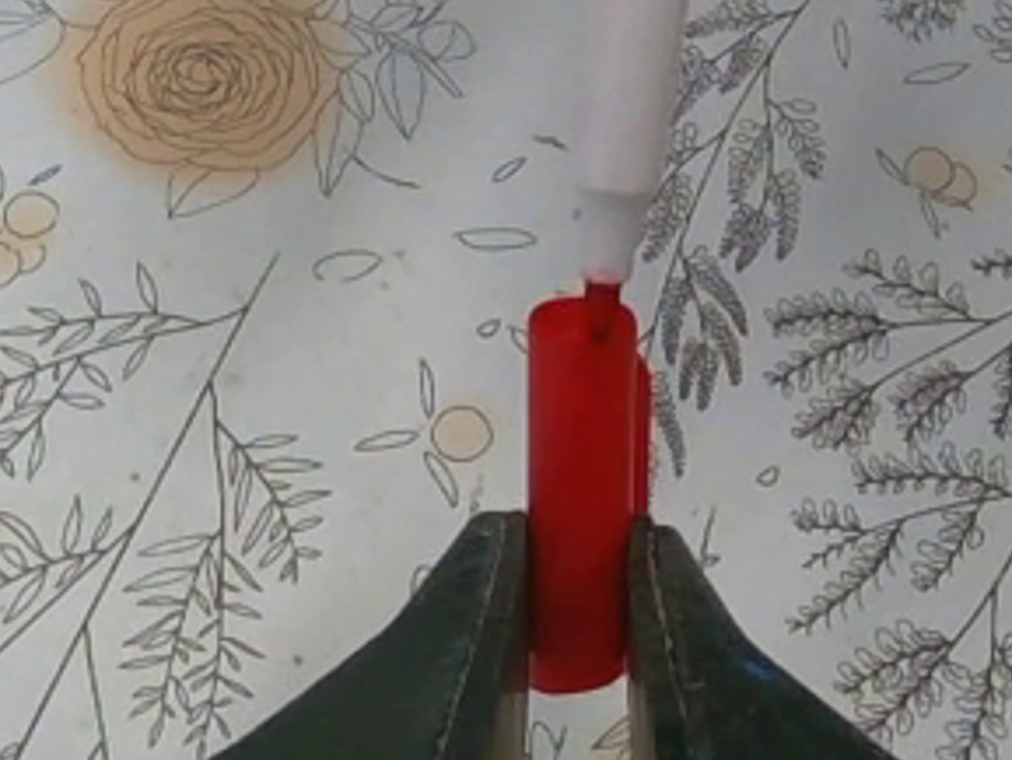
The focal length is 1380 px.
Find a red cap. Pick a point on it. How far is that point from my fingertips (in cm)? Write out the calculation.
Where the fingertips would meet: pixel (579, 550), depth ≈ 14.9 cm
Red cap: pixel (586, 369), depth ≈ 13.3 cm
Forward = object depth − fingertip depth = 13.3 − 14.9 = -1.6 cm
Right of the fingertips ≈ 0.1 cm
Down from the fingertips ≈ -1.9 cm
Distance = √(forward² + right² + down²) = √((-1.6)² + 0.1² + (-1.9)²) = 2.5 cm
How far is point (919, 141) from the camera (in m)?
0.25
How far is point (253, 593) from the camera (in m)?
0.20
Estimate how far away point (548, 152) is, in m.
0.23
